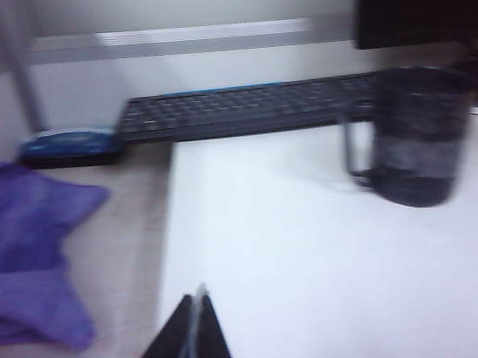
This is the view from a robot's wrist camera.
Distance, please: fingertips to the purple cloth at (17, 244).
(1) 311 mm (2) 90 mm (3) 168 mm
(1)
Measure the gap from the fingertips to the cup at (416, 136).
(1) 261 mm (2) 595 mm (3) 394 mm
(1)
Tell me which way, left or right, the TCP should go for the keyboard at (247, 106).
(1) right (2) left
(1)
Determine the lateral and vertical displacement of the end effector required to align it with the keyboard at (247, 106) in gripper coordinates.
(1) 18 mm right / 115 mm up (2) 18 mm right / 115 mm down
(2)
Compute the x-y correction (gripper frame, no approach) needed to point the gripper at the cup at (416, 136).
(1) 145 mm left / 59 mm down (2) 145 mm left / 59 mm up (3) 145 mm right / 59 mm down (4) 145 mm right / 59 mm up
(3)
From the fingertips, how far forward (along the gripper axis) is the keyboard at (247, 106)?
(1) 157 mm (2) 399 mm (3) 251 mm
(2)
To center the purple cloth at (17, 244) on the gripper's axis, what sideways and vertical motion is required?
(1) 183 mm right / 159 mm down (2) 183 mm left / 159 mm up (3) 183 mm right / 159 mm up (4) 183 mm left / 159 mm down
(4)
